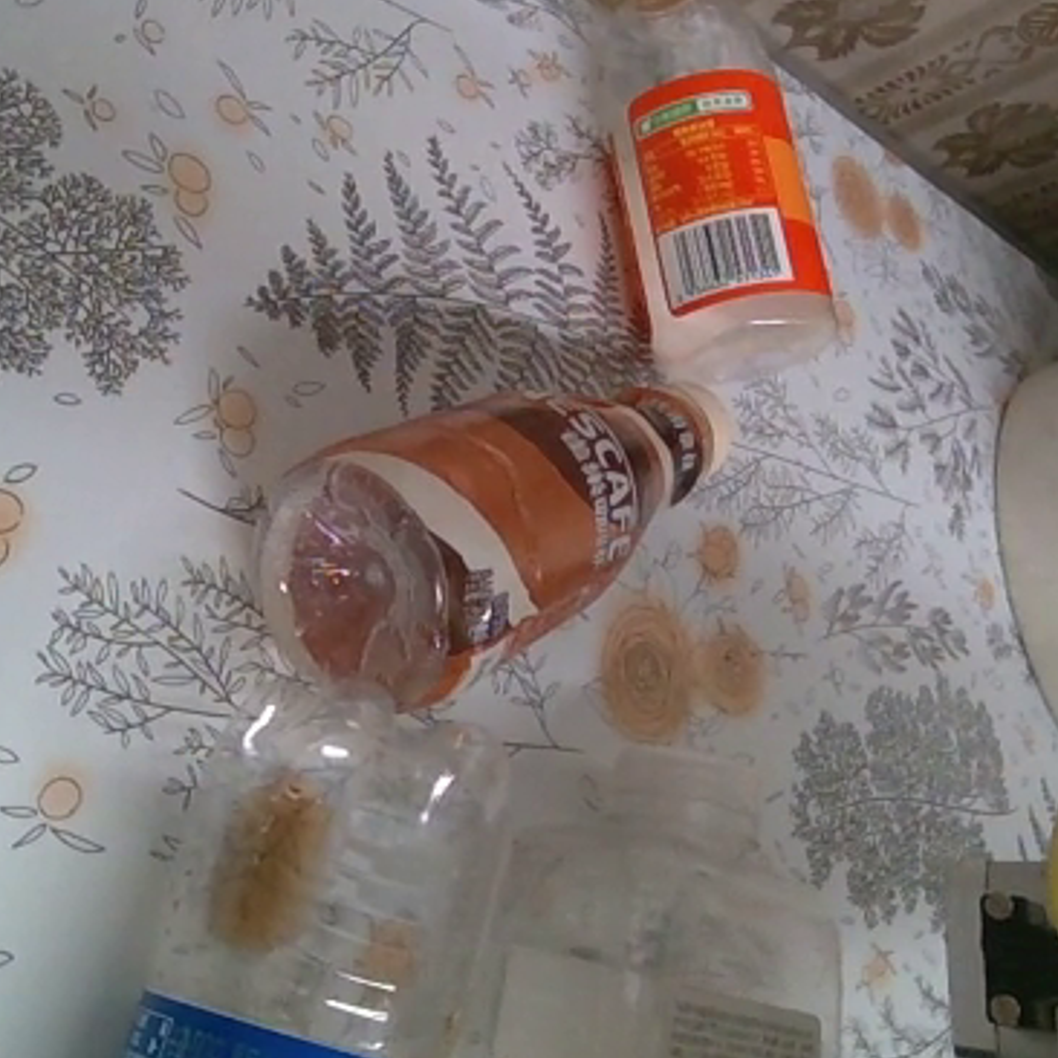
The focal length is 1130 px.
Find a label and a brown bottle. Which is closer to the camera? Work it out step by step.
Label: pixel (715, 154), depth ≈ 34.2 cm
Brown bottle: pixel (440, 539), depth ≈ 21.6 cm
Depths: 21.6 < 34.2
Closer to the camera: brown bottle
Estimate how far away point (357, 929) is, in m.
0.252
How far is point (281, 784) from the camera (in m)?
0.251
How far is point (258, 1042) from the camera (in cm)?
18.4
